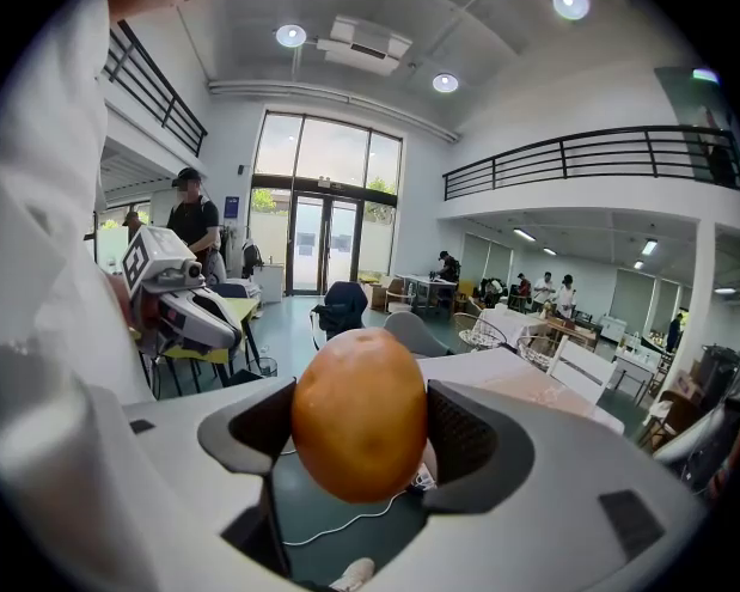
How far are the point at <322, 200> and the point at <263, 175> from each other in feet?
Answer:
4.8 feet
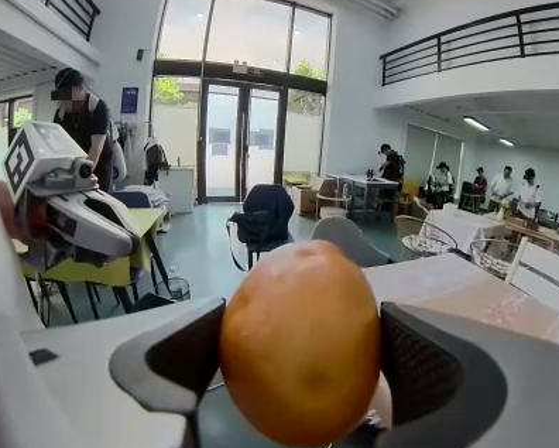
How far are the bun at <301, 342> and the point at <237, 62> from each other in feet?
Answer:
15.2 feet
